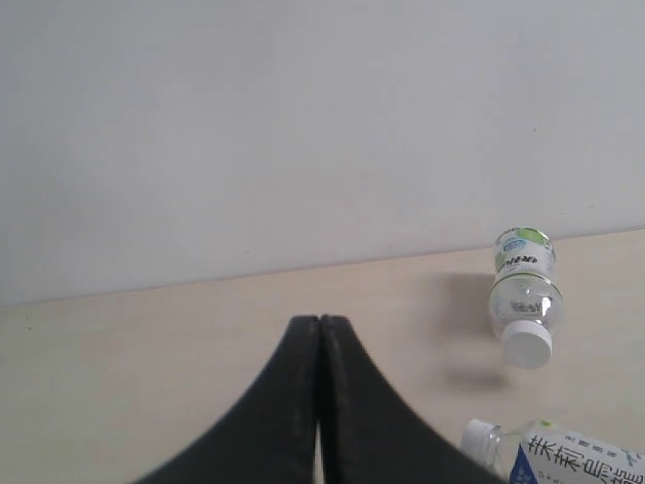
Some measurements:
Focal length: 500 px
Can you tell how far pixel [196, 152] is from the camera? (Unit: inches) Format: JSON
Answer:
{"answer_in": 25.3}
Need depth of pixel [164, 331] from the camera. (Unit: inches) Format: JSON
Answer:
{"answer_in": 24.1}
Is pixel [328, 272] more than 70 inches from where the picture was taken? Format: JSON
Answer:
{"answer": false}
